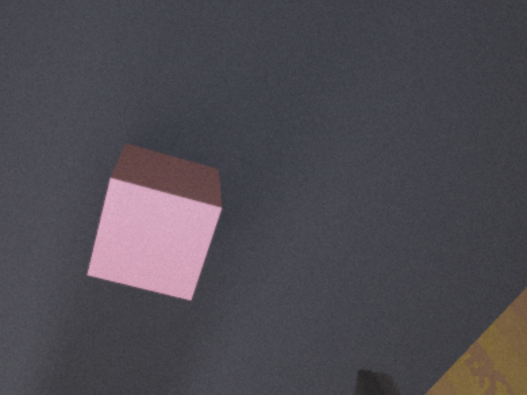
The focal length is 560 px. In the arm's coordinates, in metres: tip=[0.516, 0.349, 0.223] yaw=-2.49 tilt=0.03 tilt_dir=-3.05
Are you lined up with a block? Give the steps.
Block: pixel (157, 222)
Going straight down, the gripper lands at: (179, 134)
Gap right in the image ≈ -0.006 m
Gap up in the image ≈ -0.021 m
Image right, in the arm's axes = (cos(yaw), sin(yaw)) = (cos(-2.49), sin(-2.49)) = (-0.795, -0.606)
Image up, in the arm's axes = (-sin(yaw), cos(yaw)) = (0.606, -0.795)
Move = gap right · image right + gap up · image up = -0.006 · (-0.795, -0.606) + (-0.021) · (0.606, -0.795) = (-0.008, 0.020) m
Goal = tip + move = (0.516, 0.349) + (-0.008, 0.020) = (0.508, 0.369) m
Distance to move = √((-0.008)² + 0.020²) = 0.022 m
Lined up (within 0.02 m)? 0.022 ≥ 0.02, so no
